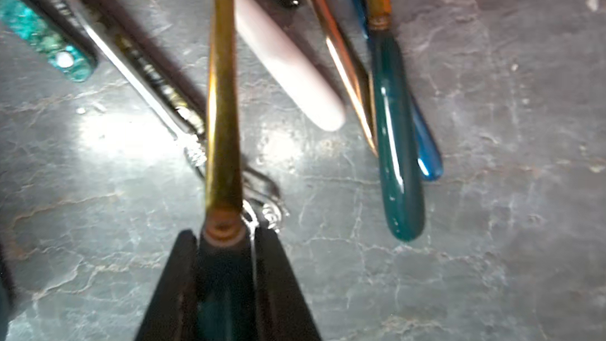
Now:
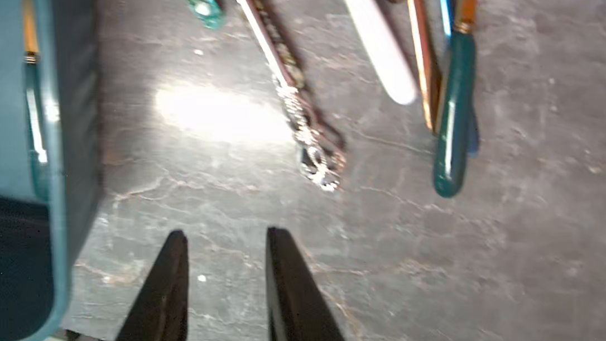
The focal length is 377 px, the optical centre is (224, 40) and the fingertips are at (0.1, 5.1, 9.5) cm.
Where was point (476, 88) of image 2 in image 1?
[421, 95]
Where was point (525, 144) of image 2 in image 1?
[501, 152]
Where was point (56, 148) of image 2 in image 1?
out of view
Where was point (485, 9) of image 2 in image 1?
out of view
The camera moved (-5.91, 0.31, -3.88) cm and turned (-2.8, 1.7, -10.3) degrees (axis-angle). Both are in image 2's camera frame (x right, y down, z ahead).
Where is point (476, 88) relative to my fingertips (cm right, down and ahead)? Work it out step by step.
In image 1: (421, 95)
Lens distortion: small
Without the rotation = (421, 95) rotated by (2.8, -1.7, 10.3) degrees = (395, 108)
Disparity in x = 395 - 476 = -81 px
Pixels from centre = 395 - 224 = 171 px
Depth = (focal length * move right - pixels from centre * move ahead) / disparity = (377 * (-5.91) - 171 * (-3.88)) / (-81) = (-2228.07 - (-663.48)) / (-81) = -1564.59 / (-81) = 19.3 cm
Right of the camera: about 12.9 cm
Down from the camera: about 2.3 cm
From the fingertips = (right, down, depth) - fingertips = (12.9, 2.3, 19.3) - (0.1, 5.1, 9.5) = (12.8, -2.8, 9.8) cm
Would the fingertips close on that exact spot? no
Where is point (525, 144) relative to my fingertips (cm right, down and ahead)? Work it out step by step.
In image 1: (501, 152)
Lens distortion: small
Without the rotation = (501, 152) rotated by (2.8, -1.7, 10.3) degrees = (458, 175)
Disparity in x = 458 - 525 = -67 px
Pixels from centre = 458 - 224 = 234 px
Depth = (focal length * move right - pixels from centre * move ahead) / disparity = (377 * (-5.91) - 234 * (-3.88)) / (-67) = (-2228.07 - (-907.92)) / (-67) = -1320.15 / (-67) = 19.7 cm
Right of the camera: about 15.8 cm
Down from the camera: about 5.1 cm
From the fingertips = (right, down, depth) - fingertips = (15.8, 5.1, 19.7) - (0.1, 5.1, 9.5) = (15.7, 0.0, 10.2) cm
Would the fingertips close on that exact spot? no
